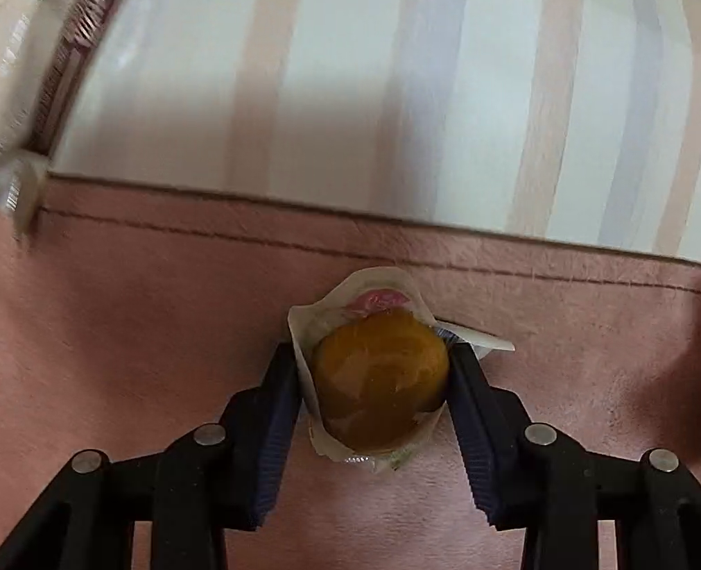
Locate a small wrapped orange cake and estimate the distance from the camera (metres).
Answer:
(380, 385), 0.097 metres

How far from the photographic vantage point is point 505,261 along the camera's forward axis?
11.7 centimetres

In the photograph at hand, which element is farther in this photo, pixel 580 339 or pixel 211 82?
pixel 580 339

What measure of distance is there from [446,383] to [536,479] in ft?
0.131

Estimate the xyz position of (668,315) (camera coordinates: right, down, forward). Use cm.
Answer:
(11.8, 1.5, 12.7)

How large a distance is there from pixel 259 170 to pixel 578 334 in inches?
4.38

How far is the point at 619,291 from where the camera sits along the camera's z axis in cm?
12.2

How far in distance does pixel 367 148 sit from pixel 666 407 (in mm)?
158

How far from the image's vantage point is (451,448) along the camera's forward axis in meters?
0.135

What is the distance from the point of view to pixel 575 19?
0.301 ft

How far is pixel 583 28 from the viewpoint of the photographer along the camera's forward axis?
9.3 cm

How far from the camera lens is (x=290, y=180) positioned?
0.348 ft

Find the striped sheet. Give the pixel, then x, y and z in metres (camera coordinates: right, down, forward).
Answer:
(439, 62), at (0.022, -0.056, 0.096)

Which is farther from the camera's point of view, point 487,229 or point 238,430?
point 487,229

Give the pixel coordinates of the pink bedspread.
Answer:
(23, 326)

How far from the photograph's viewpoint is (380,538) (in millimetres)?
139

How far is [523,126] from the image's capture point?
10.2cm

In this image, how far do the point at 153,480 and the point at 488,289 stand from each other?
3.90 inches

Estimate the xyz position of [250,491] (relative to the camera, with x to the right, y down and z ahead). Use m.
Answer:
(-0.017, 0.036, 0.066)

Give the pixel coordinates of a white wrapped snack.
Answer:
(16,62)

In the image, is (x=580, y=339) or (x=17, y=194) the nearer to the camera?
(x=17, y=194)
